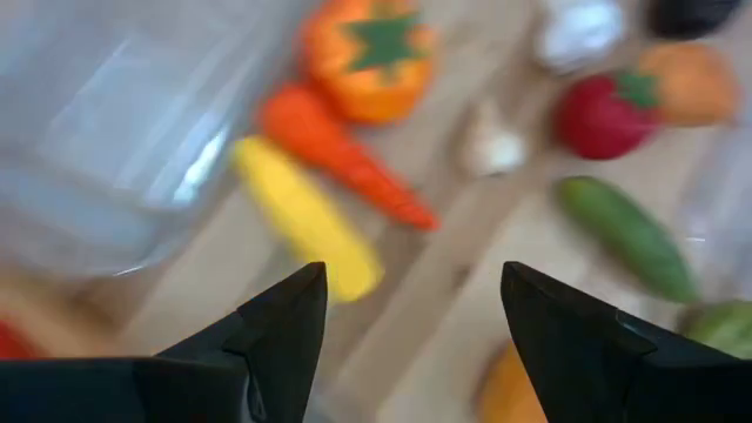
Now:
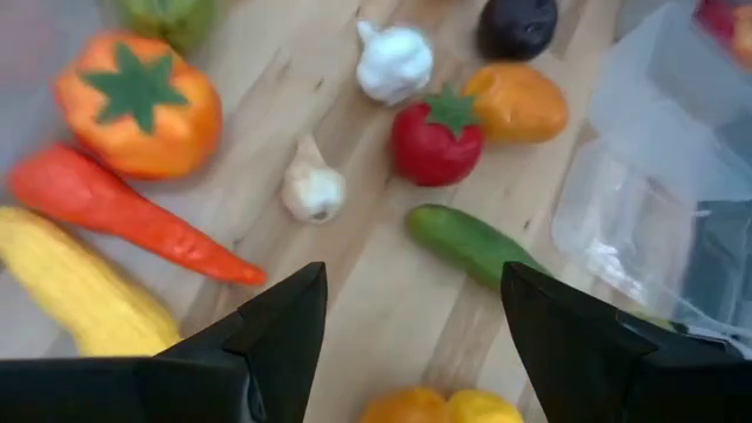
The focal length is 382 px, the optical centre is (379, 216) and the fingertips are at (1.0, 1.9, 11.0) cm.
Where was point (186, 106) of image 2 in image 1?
[418, 62]
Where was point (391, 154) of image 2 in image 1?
[553, 123]
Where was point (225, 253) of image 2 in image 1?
[406, 197]
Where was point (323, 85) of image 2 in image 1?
[499, 48]
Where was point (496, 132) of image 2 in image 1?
[667, 112]
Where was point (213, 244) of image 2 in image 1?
[398, 189]
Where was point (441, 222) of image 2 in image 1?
[592, 196]
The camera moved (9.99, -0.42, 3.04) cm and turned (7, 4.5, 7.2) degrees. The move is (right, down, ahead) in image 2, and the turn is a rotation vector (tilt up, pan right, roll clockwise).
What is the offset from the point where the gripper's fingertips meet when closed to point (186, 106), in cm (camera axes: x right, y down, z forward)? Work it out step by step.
Same point in image 1: (418, 62)
Lens distortion: small
Without the rotation = (418, 62) rotated by (-7, -4.5, -7.2) degrees = (371, 113)
Parallax in x = 371 − 186 = 185 px
Pixels from centre = 371 − 379 = -8 px
Depth = (focal length × move right − pixels from centre × move ahead) ÷ parallax = (382 × 9.99 − (-8) × 3.04) ÷ 185 = (3816.18 − (-24.32)) ÷ 185 = 3840.5 ÷ 185 = 20.8 cm
Right of the camera = (x − centre x) × depth ÷ focal length = (186 − 379) × 20.8 ÷ 382 = -10.5 cm
Down from the camera = (y − centre y) × depth ÷ focal length = (106 − 216) × 20.8 ÷ 382 = -6.0 cm
Offset = (right, down, depth) − fingertips = (-10.5, -6.0, 20.8) − (1.0, 1.9, 11.0) = (-11.5, -7.9, 9.8) cm
Is that point where the fingertips would close? no
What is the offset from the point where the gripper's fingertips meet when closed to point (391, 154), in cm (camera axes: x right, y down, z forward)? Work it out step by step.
Same point in image 1: (553, 123)
Lens distortion: small
Without the rotation = (553, 123) rotated by (-7, -4.5, -7.2) degrees = (505, 155)
Parallax in x = 505 − 391 = 114 px
Pixels from centre = 505 − 379 = 126 px
Depth = (focal length × move right − pixels from centre × move ahead) ÷ parallax = (382 × 9.99 − 126 × 3.04) ÷ 114 = (3816.18 − 383.04) ÷ 114 = 3433.14 ÷ 114 = 30.1 cm
Right of the camera = (x − centre x) × depth ÷ focal length = (391 − 379) × 30.1 ÷ 382 = 0.9 cm
Down from the camera = (y − centre y) × depth ÷ focal length = (154 − 216) × 30.1 ÷ 382 = -4.9 cm
Offset = (right, down, depth) − fingertips = (0.9, -4.9, 30.1) − (1.0, 1.9, 11.0) = (-0.1, -6.8, 19.1) cm
Is that point where the fingertips would close? no
